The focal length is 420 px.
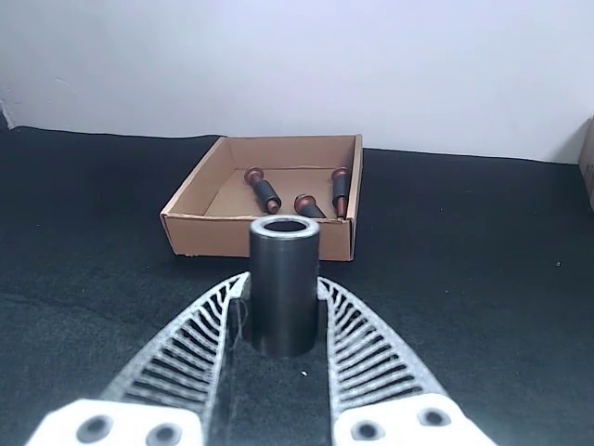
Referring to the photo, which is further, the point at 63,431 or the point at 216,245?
the point at 216,245

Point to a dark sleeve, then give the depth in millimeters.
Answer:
[284,279], 116 millimeters

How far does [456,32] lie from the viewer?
1.334 feet

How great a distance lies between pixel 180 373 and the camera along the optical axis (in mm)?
93

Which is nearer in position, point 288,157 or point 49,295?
point 49,295

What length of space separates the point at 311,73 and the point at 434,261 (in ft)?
0.86

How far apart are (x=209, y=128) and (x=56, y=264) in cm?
27.0

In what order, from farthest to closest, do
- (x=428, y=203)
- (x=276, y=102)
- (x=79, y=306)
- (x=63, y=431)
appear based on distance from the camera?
(x=276, y=102), (x=428, y=203), (x=79, y=306), (x=63, y=431)

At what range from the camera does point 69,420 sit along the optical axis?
0.243 feet

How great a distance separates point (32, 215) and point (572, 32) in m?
0.56

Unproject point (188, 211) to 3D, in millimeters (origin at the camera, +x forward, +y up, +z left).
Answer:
(396, 5, 98)

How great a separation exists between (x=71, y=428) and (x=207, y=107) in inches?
20.48

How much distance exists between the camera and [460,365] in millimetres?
255

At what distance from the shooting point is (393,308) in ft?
0.98

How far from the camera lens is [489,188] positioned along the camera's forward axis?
0.42 meters

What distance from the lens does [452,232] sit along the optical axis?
36.6 cm

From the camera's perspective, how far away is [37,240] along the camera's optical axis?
1.364ft

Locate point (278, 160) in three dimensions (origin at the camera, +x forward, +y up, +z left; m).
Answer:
(0.480, 0.065, 0.016)
